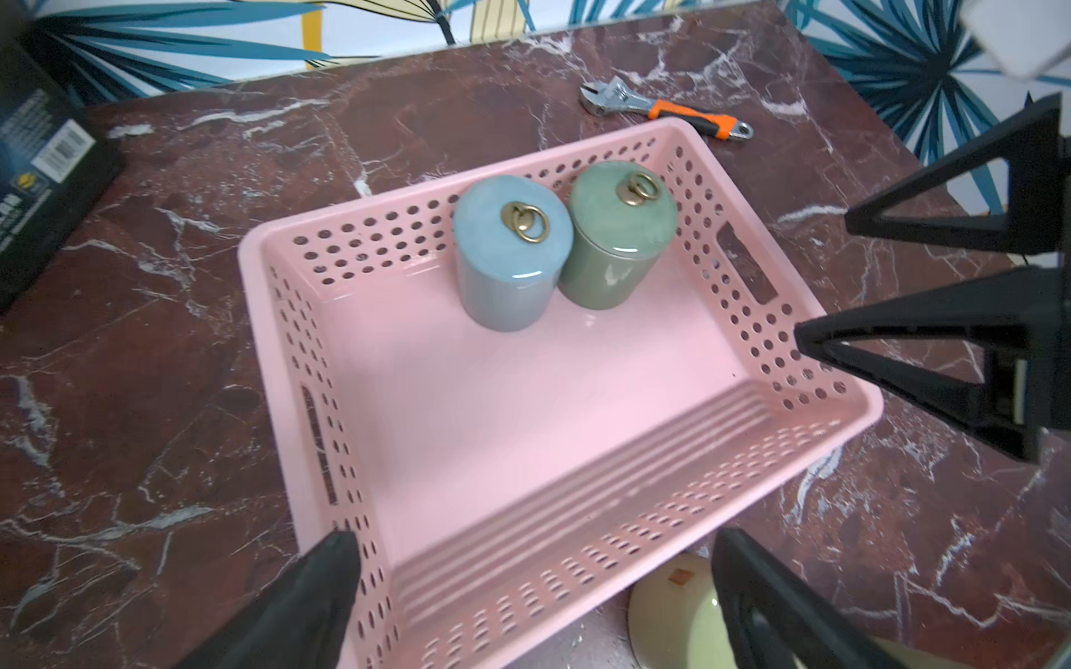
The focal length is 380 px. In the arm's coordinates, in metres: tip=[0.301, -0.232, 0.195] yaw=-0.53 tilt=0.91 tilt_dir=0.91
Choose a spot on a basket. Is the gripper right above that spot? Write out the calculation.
Basket: at (522, 463)
Going straight down, the gripper lands at: (492, 526)
Error right in the image ≈ 0.021 m
Error up in the image ≈ 0.040 m
Image right, in the arm's axes = (cos(yaw), sin(yaw)) = (cos(-0.53), sin(-0.53)) = (0.863, -0.506)
Image up, in the arm's axes = (-sin(yaw), cos(yaw)) = (0.506, 0.863)
Move = error right × image right + error up × image up = 0.021 × (0.863, -0.506) + 0.040 × (0.506, 0.863) = (0.038, 0.024) m
Goal = tip + move = (0.301, -0.232) + (0.038, 0.024) = (0.339, -0.208) m
Distance to move = √(0.038² + 0.024²) = 0.045 m
Lined up (within 0.02 m)? 0.045 ≥ 0.02, so no
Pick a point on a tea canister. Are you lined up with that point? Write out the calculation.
Tea canister: at (511, 217)
Going straight down, the gripper lands at: (492, 526)
Error right in the image ≈ -0.002 m
Error up in the image ≈ 0.167 m
Image right, in the arm's axes = (cos(yaw), sin(yaw)) = (cos(-0.53), sin(-0.53)) = (0.863, -0.506)
Image up, in the arm's axes = (-sin(yaw), cos(yaw)) = (0.506, 0.863)
Move = error right × image right + error up × image up = -0.002 × (0.863, -0.506) + 0.167 × (0.506, 0.863) = (0.083, 0.145) m
Goal = tip + move = (0.301, -0.232) + (0.083, 0.145) = (0.384, -0.087) m
Distance to move = √(0.083² + 0.145²) = 0.167 m
Lined up (within 0.02 m)? 0.167 ≥ 0.02, so no
